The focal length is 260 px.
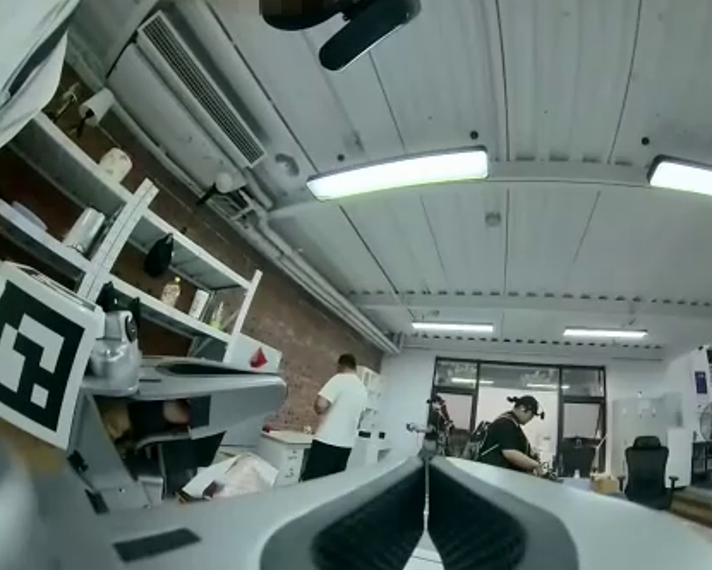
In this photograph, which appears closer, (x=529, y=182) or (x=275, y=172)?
(x=529, y=182)

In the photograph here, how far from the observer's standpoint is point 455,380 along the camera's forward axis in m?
4.465

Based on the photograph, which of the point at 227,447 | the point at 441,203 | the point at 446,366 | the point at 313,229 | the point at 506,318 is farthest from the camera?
the point at 446,366

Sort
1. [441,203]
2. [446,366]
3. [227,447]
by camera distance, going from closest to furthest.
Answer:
[227,447] < [441,203] < [446,366]

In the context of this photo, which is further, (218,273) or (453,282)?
(453,282)

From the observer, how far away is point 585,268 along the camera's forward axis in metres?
2.089

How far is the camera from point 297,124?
192.6 centimetres

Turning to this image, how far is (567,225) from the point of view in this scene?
1.803 m

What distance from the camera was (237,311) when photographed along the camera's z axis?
1998mm

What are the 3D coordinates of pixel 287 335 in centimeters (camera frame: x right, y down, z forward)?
(-86.0, 60.4, 322.8)

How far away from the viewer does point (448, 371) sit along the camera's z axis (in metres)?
4.603

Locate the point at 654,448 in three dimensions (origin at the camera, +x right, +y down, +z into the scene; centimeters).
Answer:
(313.3, 169.7, 122.1)

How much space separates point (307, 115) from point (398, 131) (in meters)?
0.673

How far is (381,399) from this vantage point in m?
4.860

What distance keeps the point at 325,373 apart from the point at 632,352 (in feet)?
18.475

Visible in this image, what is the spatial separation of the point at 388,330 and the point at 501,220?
3.590 metres

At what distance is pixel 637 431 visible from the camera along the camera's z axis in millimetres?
2147

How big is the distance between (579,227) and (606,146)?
0.816m

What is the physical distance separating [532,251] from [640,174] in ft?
4.146

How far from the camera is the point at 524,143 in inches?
57.01

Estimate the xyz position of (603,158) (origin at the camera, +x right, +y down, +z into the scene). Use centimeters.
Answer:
(160.6, -98.1, 122.2)

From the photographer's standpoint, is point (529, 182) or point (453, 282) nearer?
point (529, 182)

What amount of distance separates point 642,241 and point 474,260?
1749 millimetres
